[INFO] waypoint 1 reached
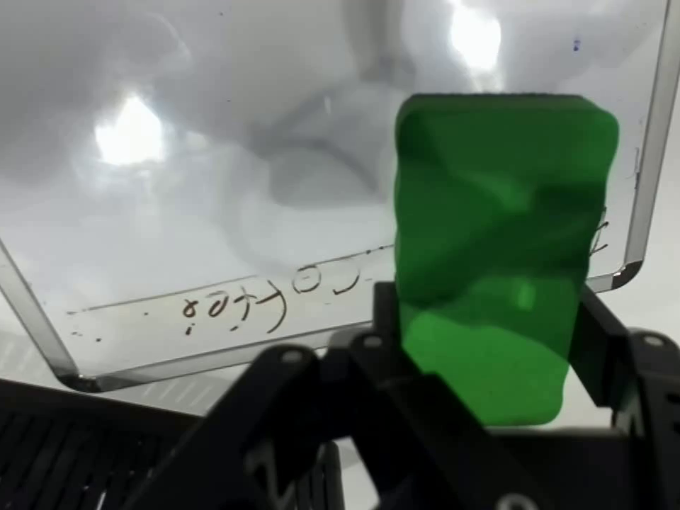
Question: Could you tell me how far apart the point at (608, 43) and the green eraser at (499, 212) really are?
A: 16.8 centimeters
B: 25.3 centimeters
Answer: A

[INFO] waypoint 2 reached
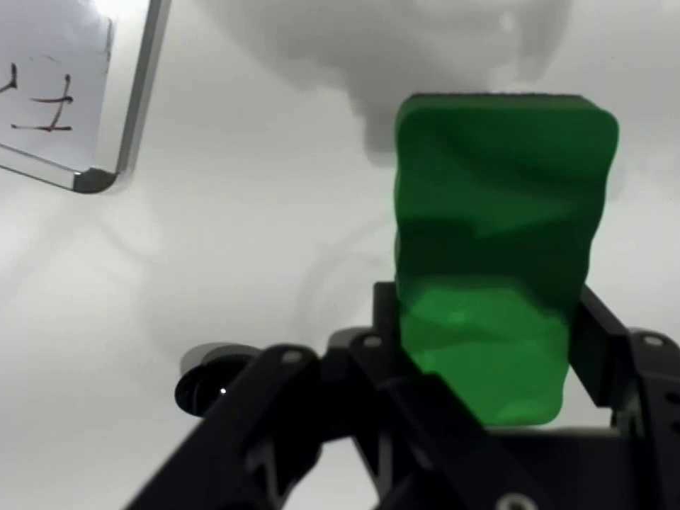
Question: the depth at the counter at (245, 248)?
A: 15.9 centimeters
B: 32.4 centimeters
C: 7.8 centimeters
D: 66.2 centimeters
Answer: B

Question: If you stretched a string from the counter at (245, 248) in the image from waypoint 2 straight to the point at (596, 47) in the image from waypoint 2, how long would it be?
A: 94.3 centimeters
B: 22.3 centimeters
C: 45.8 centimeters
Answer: B

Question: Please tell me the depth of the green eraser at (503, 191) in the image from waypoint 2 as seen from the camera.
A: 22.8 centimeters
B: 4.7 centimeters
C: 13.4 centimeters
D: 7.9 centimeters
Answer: C

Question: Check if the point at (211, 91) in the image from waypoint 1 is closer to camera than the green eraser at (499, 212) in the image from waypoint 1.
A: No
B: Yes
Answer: A

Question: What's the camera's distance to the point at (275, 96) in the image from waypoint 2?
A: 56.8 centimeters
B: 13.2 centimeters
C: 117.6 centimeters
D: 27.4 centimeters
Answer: D

